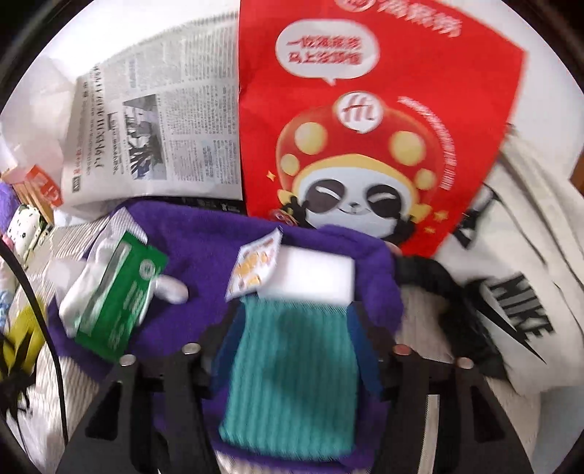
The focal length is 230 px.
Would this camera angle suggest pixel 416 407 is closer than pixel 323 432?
Yes

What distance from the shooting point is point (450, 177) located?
0.15 m

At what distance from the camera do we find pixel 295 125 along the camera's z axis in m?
0.17

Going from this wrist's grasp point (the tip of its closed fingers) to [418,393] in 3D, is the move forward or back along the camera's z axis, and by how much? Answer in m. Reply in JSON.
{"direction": "back", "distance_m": 0.078}

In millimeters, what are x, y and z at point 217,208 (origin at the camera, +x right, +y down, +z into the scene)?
(-92, -46, 248)

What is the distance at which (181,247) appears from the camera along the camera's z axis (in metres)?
0.24

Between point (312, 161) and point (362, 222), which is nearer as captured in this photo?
point (312, 161)

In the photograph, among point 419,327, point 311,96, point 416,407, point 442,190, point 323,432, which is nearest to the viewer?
point 416,407

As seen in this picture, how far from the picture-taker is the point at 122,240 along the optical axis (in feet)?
0.55

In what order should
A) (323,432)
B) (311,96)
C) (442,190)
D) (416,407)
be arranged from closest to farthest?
(416,407), (323,432), (311,96), (442,190)

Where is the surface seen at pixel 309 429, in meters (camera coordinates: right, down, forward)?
(0.008, 0.116, 0.108)

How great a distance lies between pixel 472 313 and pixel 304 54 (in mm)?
273

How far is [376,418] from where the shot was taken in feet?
0.37

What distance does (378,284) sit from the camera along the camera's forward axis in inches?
7.45

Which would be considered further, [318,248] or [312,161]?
[318,248]

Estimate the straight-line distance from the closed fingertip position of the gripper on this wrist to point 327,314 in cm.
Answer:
3.8

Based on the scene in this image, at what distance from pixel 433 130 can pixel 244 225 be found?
0.654 feet

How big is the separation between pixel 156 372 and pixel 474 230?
26.0 centimetres

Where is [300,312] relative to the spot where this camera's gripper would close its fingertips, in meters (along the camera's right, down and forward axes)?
(0.002, 0.010, 0.029)

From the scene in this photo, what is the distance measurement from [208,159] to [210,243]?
0.09m

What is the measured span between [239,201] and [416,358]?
224 millimetres

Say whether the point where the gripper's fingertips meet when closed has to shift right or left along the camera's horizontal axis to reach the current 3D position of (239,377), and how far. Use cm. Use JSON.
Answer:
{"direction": "left", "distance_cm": 3.9}

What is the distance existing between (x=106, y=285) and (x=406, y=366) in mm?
235

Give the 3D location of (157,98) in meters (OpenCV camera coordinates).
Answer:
(-0.141, -0.151, 0.156)

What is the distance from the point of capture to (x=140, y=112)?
167mm

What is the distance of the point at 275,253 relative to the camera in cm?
19.3

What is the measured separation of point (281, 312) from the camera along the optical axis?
157mm
